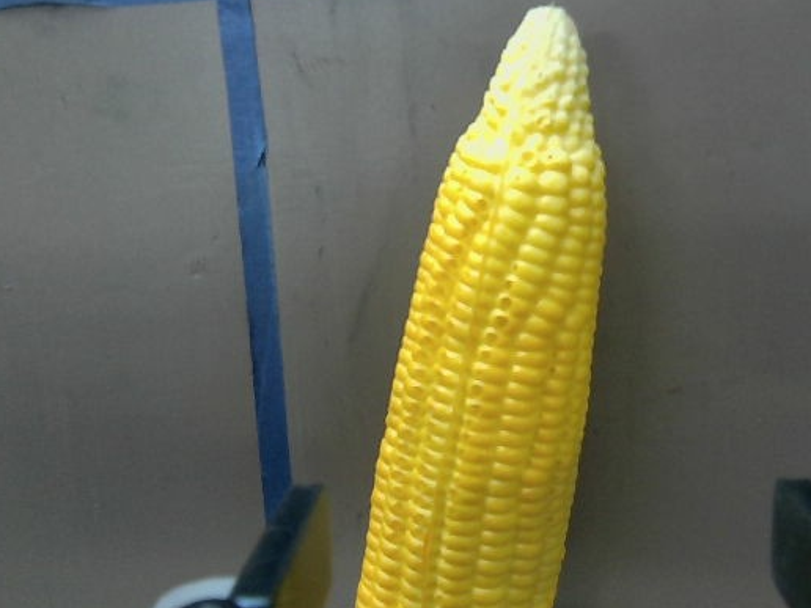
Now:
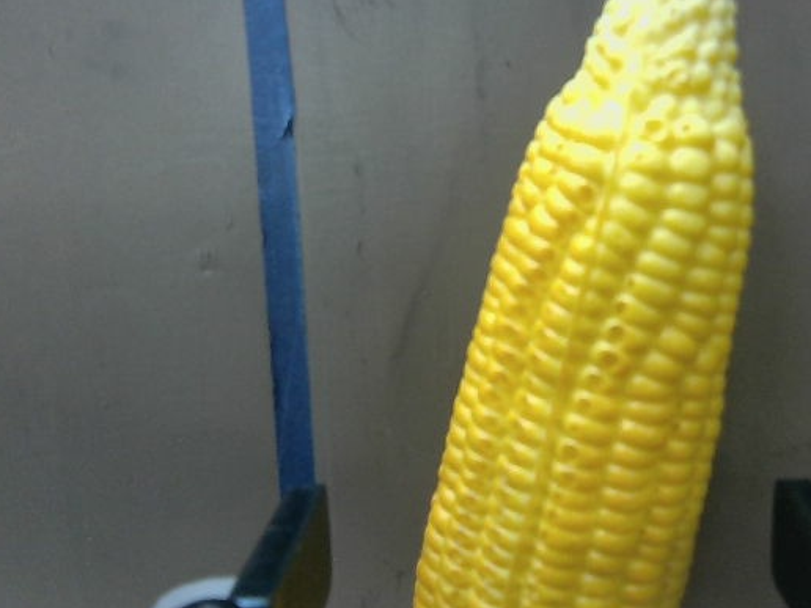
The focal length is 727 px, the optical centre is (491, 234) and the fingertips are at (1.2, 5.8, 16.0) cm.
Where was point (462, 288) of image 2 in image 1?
[401, 278]
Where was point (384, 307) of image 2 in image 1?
[340, 297]
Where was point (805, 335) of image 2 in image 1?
[660, 306]
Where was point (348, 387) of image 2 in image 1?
[313, 364]
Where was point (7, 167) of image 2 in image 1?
[25, 194]
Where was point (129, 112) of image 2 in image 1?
[130, 148]
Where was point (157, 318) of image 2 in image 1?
[155, 314]
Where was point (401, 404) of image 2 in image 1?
[356, 375]
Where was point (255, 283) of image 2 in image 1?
[236, 283]
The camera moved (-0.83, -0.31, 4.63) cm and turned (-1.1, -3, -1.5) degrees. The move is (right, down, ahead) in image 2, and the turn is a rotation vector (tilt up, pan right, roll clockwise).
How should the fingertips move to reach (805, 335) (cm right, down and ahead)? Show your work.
Match in image 1: (660, 306)
Lens distortion: small
With the camera's turn undone = (660, 306) rotated by (1.1, 3, 1.5) degrees = (699, 298)
Shift in x = 699 - 805 = -106 px
Pixels from centre = 699 - 491 = 208 px
Depth = (focal length * move right - pixels from centre * move ahead) / shift = (727 * (-0.83) - 208 * 4.63) / (-106) = (-603.41 - 963.04) / (-106) = -1566.45 / (-106) = 14.8 cm
Right of the camera = (x - centre x) * depth / focal length = (805 - 491) * 14.8 / 727 = 6.4 cm
Down from the camera = (y - centre y) * depth / focal length = (335 - 234) * 14.8 / 727 = 2.1 cm
From the fingertips = (right, down, depth) - fingertips = (6.4, 2.1, 14.8) - (1.2, 5.8, 16.0) = (5.2, -3.7, -1.2) cm
Between the fingers? no
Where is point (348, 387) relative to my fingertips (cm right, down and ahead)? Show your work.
Match in image 1: (313, 364)
Lens distortion: small
With the camera's turn undone = (313, 364) rotated by (1.1, 3, 1.5) degrees = (350, 344)
Shift in y = 344 - 387 = -43 px
Pixels from centre = 344 - 234 = 110 px
Depth = (focal length * move down - pixels from centre * move ahead) / shift = (727 * (-0.31) - 110 * 4.63) / (-43) = (-225.37 - 509.3) / (-43) = -734.67 / (-43) = 17.1 cm
Right of the camera = (x - centre x) * depth / focal length = (348 - 491) * 17.1 / 727 = -3.4 cm
Down from the camera = (y - centre y) * depth / focal length = (387 - 234) * 17.1 / 727 = 3.6 cm
From the fingertips = (right, down, depth) - fingertips = (-3.4, 3.6, 17.1) - (1.2, 5.8, 16.0) = (-4.6, -2.2, 1.1) cm
Between the fingers? no
